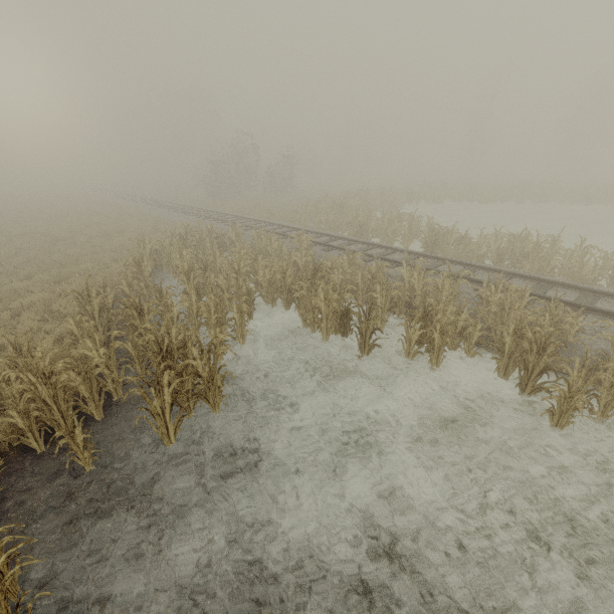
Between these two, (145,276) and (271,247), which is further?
(271,247)

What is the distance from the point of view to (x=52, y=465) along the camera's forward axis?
19.1ft

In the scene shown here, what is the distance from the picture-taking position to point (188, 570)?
14.2 ft

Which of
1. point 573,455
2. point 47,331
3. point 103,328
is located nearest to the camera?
point 573,455

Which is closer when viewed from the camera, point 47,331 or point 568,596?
point 568,596

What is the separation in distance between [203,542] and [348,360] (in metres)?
5.20

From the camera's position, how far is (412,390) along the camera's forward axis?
7537 mm

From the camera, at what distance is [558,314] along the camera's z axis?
769 centimetres

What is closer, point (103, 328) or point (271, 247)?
point (103, 328)

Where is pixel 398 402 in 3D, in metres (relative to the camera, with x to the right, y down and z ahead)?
(2.05, 2.14, 7.18)

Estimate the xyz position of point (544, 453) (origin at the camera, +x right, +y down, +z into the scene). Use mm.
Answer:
(4389, 2712, 5896)

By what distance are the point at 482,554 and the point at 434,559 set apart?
2.27ft

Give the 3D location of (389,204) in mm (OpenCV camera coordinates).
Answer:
(6945, -8617, 27014)

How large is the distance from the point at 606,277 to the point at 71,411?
56.9 ft

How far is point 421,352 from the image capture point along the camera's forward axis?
26.7ft

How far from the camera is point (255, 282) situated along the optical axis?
12780 millimetres

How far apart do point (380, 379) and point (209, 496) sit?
4527mm

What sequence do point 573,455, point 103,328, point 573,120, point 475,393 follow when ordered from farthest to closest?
point 573,120 → point 103,328 → point 475,393 → point 573,455

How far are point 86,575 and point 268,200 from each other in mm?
34614

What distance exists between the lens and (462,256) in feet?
49.5

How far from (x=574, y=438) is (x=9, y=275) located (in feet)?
71.7
